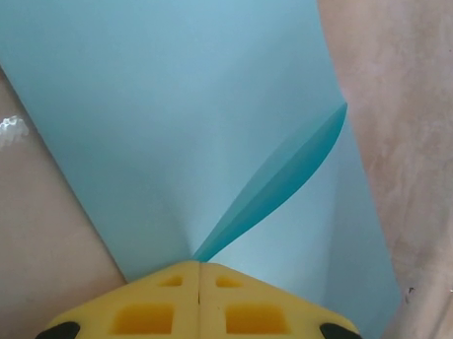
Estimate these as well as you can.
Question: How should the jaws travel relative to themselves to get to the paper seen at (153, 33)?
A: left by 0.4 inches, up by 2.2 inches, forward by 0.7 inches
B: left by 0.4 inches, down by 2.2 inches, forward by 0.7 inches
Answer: A

